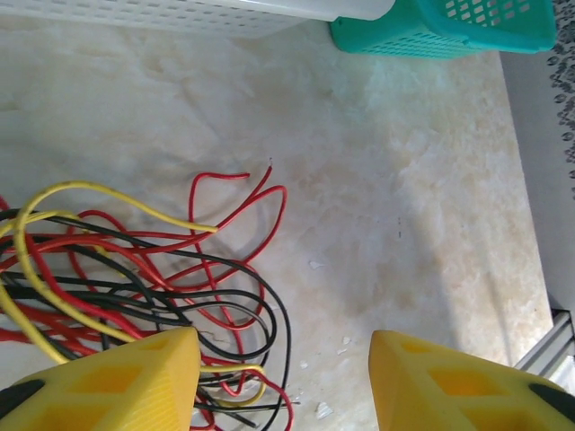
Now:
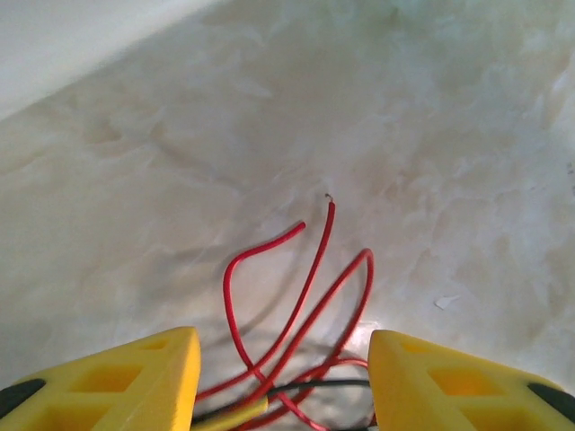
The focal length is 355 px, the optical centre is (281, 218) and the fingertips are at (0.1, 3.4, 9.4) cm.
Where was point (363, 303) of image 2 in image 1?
[267, 240]
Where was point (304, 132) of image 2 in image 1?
[265, 125]
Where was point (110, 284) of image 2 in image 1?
[119, 150]
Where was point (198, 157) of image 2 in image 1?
[202, 106]
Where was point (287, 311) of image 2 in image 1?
[219, 221]
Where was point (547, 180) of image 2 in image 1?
[387, 220]
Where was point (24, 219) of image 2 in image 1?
[82, 85]
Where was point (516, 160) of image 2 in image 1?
[373, 201]
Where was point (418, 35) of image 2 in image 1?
[338, 109]
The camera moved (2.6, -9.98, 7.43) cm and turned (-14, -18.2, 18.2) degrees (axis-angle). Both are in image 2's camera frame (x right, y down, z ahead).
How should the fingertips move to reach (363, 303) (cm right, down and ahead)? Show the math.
In image 1: (267, 240)
Lens distortion: small
With the camera's turn undone = (267, 240) rotated by (14, 18.2, -18.2) degrees = (375, 137)
Shift in y = 137 − 303 = -166 px
Pixels from centre = 137 − 218 = -81 px
Depth = (focal length × move down − pixels from centre × move ahead) / shift = (355 × (-9.98) − (-81) × 7.43) / (-166) = (-3542.9 − (-601.83)) / (-166) = -2941.07 / (-166) = 17.7 cm
Right of the camera = (x − centre x) × depth / focal length = (363 − 281) × 17.7 / 355 = 4.1 cm
Down from the camera = (y − centre y) × depth / focal length = (303 − 218) × 17.7 / 355 = 4.2 cm
Offset = (right, down, depth) − fingertips = (4.1, 4.2, 17.7) − (0.1, 3.4, 9.4) = (4.0, 0.8, 8.3) cm
Between the fingers? no
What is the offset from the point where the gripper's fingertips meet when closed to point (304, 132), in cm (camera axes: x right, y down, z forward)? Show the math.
In image 1: (265, 125)
Lens distortion: small
With the camera's turn undone = (265, 125) rotated by (14, 18.2, -18.2) degrees = (335, 13)
Shift in y = 13 − 132 = -119 px
Pixels from centre = 13 − 218 = -205 px
Depth = (focal length × move down − pixels from centre × move ahead) / shift = (355 × (-9.98) − (-205) × 7.43) / (-119) = (-3542.9 − (-1523.15)) / (-119) = -2019.75 / (-119) = 17.0 cm
Right of the camera = (x − centre x) × depth / focal length = (304 − 281) × 17.0 / 355 = 1.1 cm
Down from the camera = (y − centre y) × depth / focal length = (132 − 218) × 17.0 / 355 = -4.1 cm
Offset = (right, down, depth) − fingertips = (1.1, -4.1, 17.0) − (0.1, 3.4, 9.4) = (1.0, -7.5, 7.6) cm
Between the fingers? no
